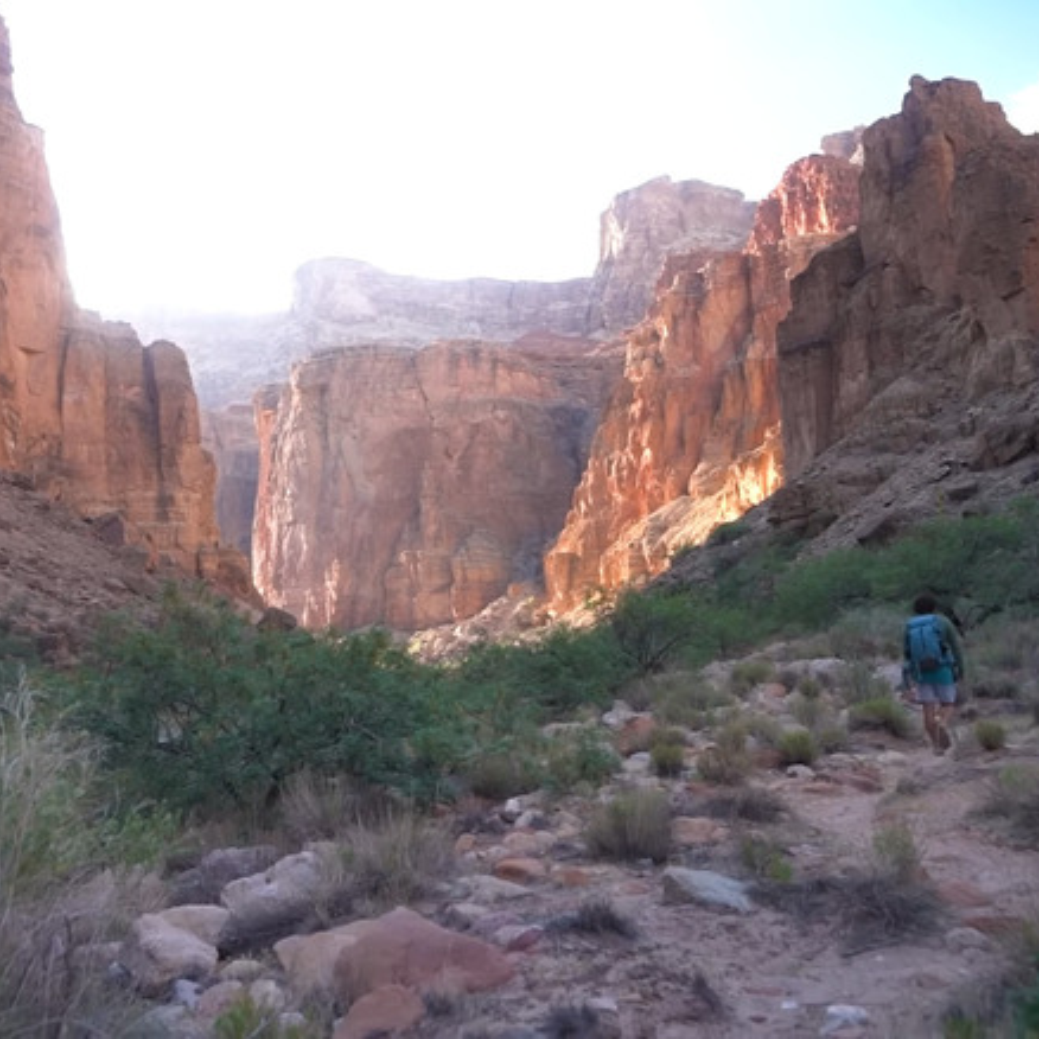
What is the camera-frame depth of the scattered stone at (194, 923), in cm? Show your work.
Edge pixels: (159, 910), (221, 940)
Physical span across the view ≈ 28.4 cm
Span in the image = sqrt((221 - 159)^2 + (940 - 910)^2) = 69 px
Focal length ≈ 1030 px
Depth = focal length * physical span / span in the image = 1030 * 28.4 / 69 = 423.9 cm
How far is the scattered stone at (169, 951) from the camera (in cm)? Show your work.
Edge pixels: (130, 950), (218, 951)
Physical span across the view ≈ 32.1 cm
Span in the image = sqrt((218 - 130)^2 + (951 - 950)^2) = 88 px
Depth = focal length * physical span / span in the image = 1030 * 32.1 / 88 = 375.7 cm
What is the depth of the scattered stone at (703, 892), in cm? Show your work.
Edge pixels: (661, 882), (751, 896)
Physical span across the view ≈ 39.5 cm
Span in the image = sqrt((751 - 661)^2 + (896 - 882)^2) = 91 px
Depth = focal length * physical span / span in the image = 1030 * 39.5 / 91 = 447.1 cm
